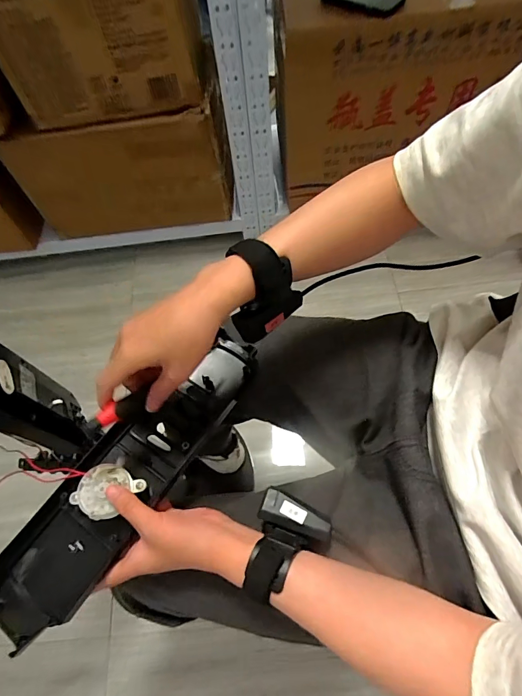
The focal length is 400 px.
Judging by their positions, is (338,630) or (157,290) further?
(157,290)

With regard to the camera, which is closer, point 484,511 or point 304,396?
point 484,511

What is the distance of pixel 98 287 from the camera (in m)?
1.280

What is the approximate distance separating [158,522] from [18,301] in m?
1.143

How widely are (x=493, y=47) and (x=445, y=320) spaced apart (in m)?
0.740

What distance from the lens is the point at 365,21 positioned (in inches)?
29.92

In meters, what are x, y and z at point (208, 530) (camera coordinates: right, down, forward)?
(-0.049, 0.171, 0.362)

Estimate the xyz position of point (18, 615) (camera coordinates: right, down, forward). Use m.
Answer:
(-0.227, 0.252, 0.361)

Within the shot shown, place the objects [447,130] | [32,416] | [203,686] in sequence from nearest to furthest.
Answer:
1. [447,130]
2. [32,416]
3. [203,686]

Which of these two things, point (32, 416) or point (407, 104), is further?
point (407, 104)

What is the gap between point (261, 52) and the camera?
82.2 cm

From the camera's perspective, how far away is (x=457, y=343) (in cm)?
43.2

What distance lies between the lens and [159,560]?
1.165 ft

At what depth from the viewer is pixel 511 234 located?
0.324m

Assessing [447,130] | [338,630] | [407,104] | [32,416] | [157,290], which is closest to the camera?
[338,630]

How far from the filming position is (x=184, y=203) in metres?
1.089

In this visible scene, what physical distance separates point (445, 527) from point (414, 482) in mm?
45

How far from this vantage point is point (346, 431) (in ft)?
1.574

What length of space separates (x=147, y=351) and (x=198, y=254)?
93.0cm

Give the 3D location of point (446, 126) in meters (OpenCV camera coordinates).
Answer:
(0.150, -0.177, 0.336)

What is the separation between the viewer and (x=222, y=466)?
2.990 feet

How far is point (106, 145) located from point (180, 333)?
0.769m

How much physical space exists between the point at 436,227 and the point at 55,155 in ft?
2.959
